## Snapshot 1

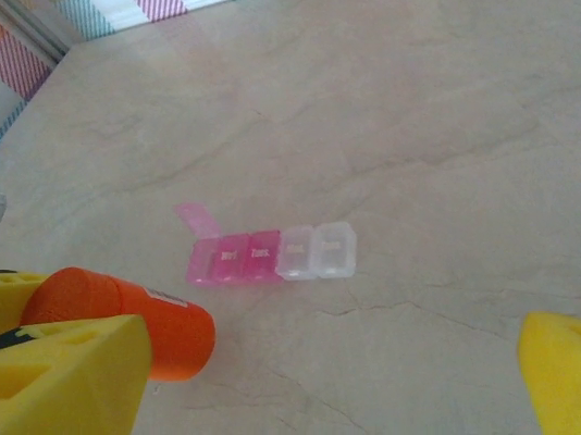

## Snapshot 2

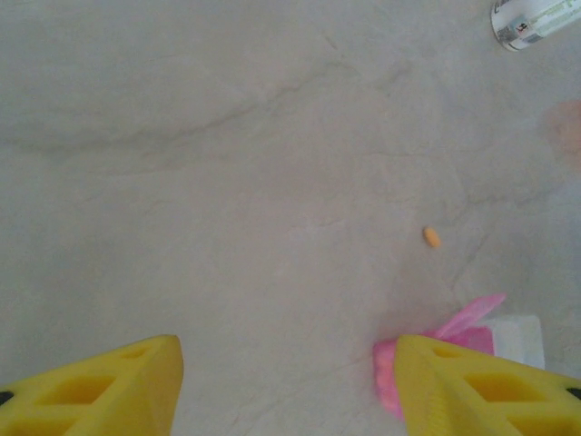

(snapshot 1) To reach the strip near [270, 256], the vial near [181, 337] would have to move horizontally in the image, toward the right.
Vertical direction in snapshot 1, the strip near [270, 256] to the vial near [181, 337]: down.
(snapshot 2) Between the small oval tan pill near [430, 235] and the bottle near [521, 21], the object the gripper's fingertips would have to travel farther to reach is the bottle.
